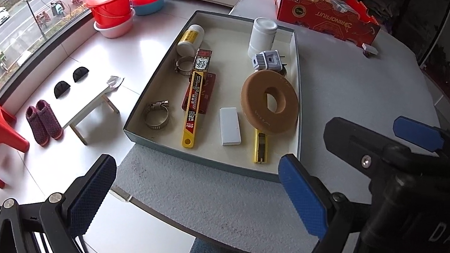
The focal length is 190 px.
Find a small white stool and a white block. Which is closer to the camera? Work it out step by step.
Small white stool: at (88, 109), depth ≈ 76.4 cm
White block: at (229, 127), depth ≈ 23.9 cm
Depths: 23.9 < 76.4
Answer: white block
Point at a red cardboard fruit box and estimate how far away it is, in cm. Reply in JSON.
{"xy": [322, 11], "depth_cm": 35.0}
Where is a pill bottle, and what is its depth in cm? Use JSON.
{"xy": [190, 40], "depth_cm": 30.5}
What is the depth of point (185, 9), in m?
1.457
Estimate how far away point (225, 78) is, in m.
0.298
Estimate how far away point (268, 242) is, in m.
0.164
